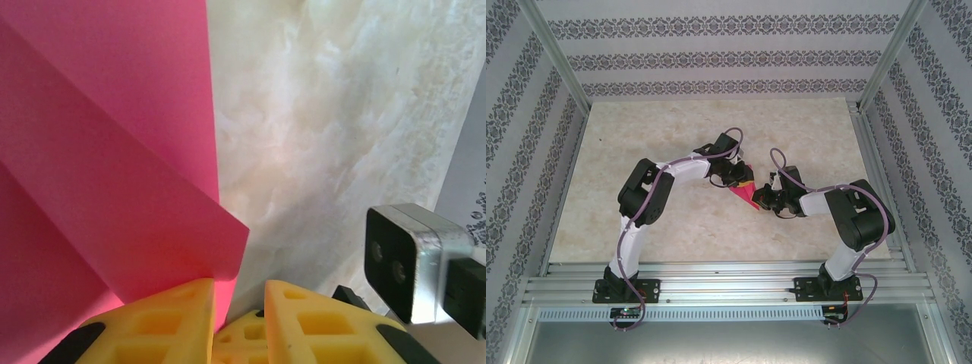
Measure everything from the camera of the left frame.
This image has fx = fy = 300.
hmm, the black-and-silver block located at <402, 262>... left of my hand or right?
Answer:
right
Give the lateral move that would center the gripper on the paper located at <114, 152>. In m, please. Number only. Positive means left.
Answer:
0.030
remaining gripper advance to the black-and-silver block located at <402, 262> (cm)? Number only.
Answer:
1.7
